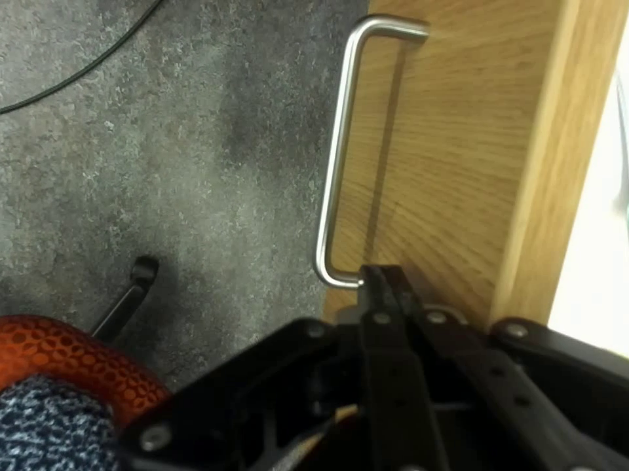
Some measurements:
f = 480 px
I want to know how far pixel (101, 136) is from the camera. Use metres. around 0.851 metres
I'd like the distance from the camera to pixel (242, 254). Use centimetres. around 98.2 centimetres
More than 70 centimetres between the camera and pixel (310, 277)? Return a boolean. true
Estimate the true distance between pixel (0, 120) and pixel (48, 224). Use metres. around 0.195 metres
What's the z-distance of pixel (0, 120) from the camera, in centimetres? around 80.7 centimetres
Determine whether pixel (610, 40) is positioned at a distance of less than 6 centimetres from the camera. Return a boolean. false
